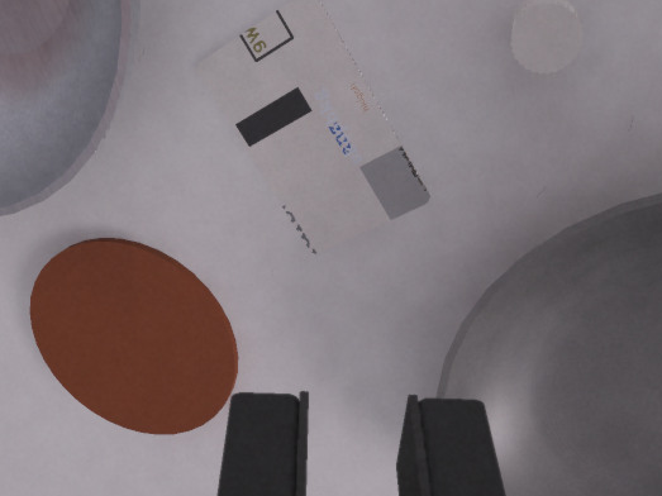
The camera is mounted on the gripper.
Estimate the depth separation of the coaster at <134, 335> relative to the bowl at <610, 376>.
A) 49.2 centimetres
B) 23.3 centimetres
C) 11.1 centimetres
D) 5.2 centimetres
D
Estimate the depth separation of the surface at <393, 491> relative to the surface at <644, 138>.
A) 4.9 centimetres
B) 9.3 centimetres
C) 1.4 centimetres
D) 2.6 centimetres
B
Estimate the depth separation of the surface at <161, 225> relative to the surface at <493, 287>.
A) 3.6 centimetres
B) 6.4 centimetres
B
Distance from camera to the surface at <248, 253>: does it exceed 20 centimetres?
A) No
B) Yes
B
